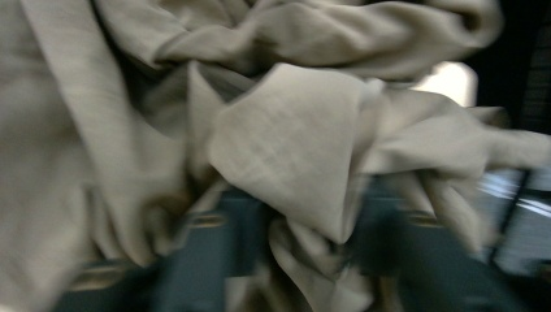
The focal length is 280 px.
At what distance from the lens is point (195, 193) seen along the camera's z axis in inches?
4.50

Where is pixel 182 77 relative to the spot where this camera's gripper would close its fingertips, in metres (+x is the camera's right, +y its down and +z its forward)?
(-0.049, -0.041, 0.004)

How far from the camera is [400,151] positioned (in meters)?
0.090

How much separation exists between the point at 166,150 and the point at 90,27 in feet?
0.190

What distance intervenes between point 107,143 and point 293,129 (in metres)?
0.067

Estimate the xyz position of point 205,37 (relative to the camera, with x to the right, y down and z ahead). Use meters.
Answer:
(-0.027, -0.047, 0.110)

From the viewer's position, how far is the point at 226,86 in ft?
0.378

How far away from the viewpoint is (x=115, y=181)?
0.327ft

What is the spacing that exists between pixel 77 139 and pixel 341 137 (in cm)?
11.2

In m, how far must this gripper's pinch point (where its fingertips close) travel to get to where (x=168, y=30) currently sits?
0.081

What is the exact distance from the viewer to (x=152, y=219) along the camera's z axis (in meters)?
0.111

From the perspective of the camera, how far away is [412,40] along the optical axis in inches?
4.01

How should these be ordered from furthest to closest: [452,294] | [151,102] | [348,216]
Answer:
[151,102] → [348,216] → [452,294]

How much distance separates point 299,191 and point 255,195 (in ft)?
0.047

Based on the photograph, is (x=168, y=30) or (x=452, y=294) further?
(x=168, y=30)

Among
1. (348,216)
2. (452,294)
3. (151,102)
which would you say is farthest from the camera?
(151,102)

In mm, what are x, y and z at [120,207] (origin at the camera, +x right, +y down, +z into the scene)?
(-56, 18, 101)

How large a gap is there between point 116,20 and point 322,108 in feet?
0.305

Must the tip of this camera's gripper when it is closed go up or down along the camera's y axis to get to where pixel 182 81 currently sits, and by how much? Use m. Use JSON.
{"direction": "up", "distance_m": 0.039}

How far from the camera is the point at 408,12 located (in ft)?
0.317

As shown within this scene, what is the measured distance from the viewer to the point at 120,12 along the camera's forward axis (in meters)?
0.114

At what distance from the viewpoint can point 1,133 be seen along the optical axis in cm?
11.6

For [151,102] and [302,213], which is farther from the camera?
[151,102]

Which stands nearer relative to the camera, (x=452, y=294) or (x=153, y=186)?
(x=452, y=294)

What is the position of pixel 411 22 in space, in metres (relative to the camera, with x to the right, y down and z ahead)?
(0.047, -0.046, 0.097)

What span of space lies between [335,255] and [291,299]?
2.6cm

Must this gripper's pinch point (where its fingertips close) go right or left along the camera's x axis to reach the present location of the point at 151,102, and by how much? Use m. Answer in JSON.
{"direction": "left", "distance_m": 0.065}
